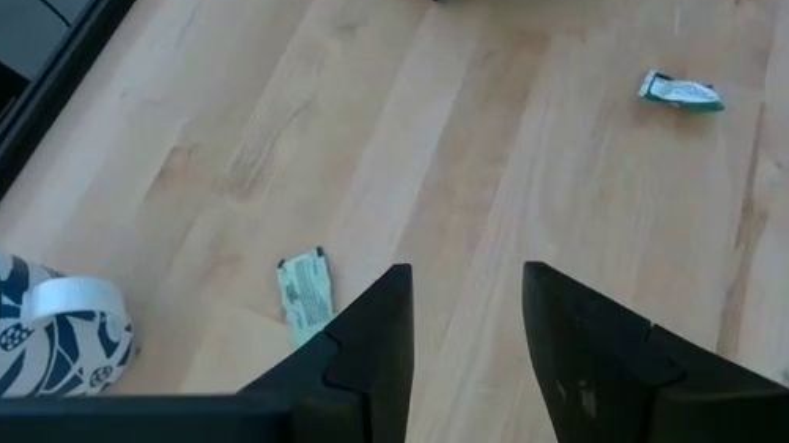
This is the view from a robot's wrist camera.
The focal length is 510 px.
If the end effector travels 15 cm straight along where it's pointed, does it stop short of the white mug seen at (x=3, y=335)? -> No
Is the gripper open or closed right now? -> The gripper is open.
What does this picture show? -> It shows a black gripper above a light wooden surface with two small green and white packets and part of a blue-patterned white mug.
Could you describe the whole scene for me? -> A black two-fingered gripper reaches in from the bottom over a light wooden surface. Two small green and white packets lie on the wood, one near the left finger and one toward the upper right. A white mug with a dark blue pattern is partly visible at the left edge, and a black edge runs across the upper left corner.
